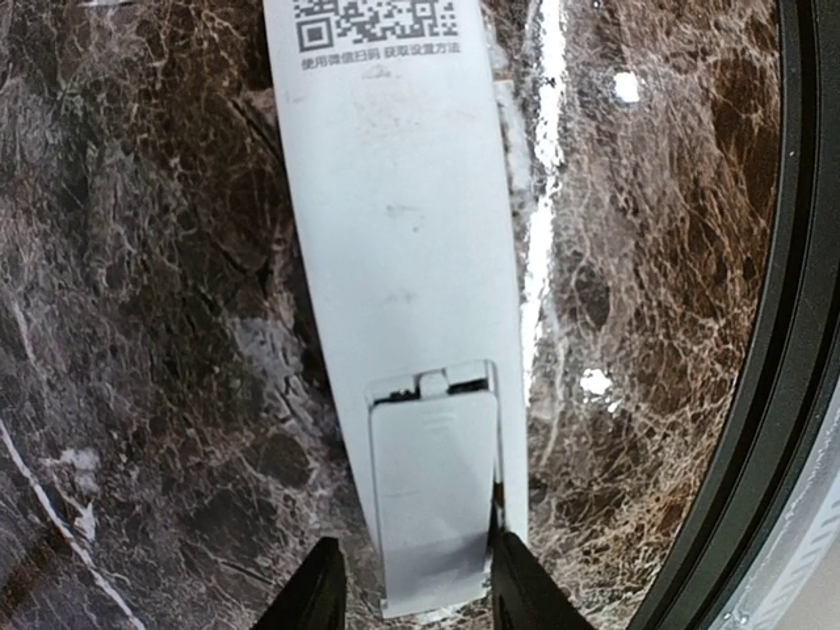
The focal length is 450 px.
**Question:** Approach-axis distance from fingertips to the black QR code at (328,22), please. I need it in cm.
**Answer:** 0.9 centimetres.

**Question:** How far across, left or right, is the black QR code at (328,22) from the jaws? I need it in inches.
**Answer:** Left 0.6 inches.

